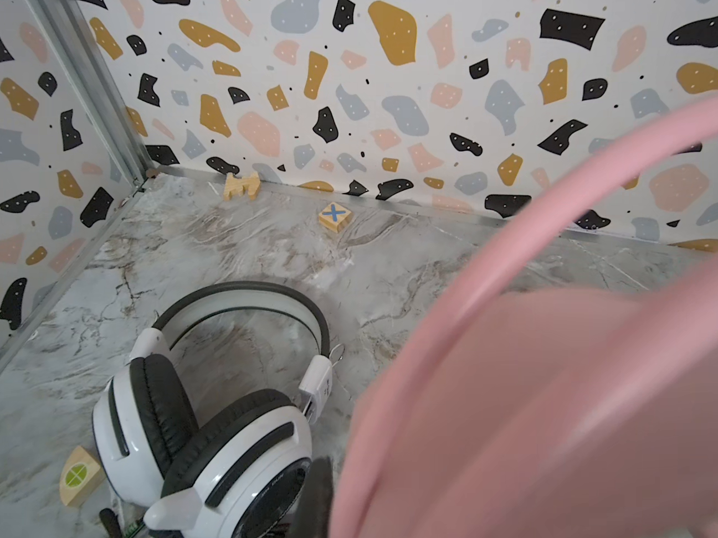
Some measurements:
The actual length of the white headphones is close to 209 mm.
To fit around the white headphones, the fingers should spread 137 mm.
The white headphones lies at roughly 215 mm from the camera.
